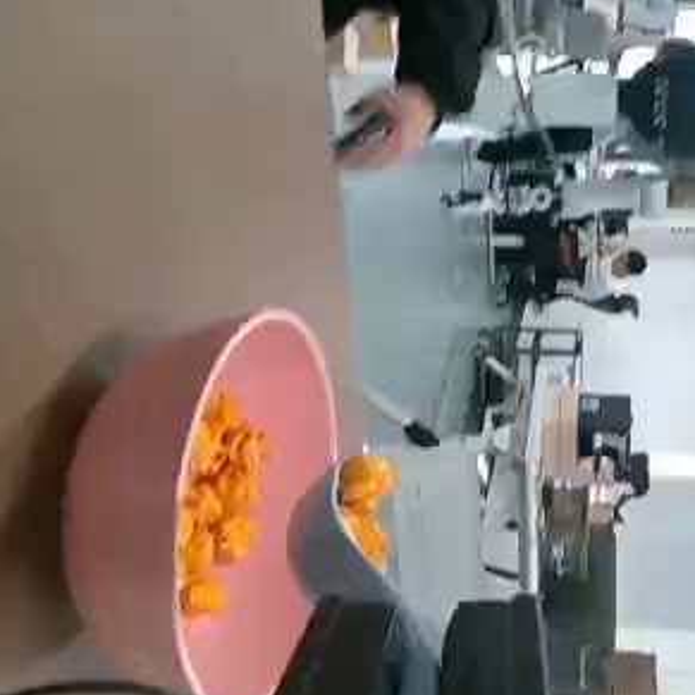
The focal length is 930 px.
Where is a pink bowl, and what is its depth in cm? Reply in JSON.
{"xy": [225, 657], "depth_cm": 32.4}
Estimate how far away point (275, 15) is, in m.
0.457
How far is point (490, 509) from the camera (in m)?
2.940
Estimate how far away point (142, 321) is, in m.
0.336
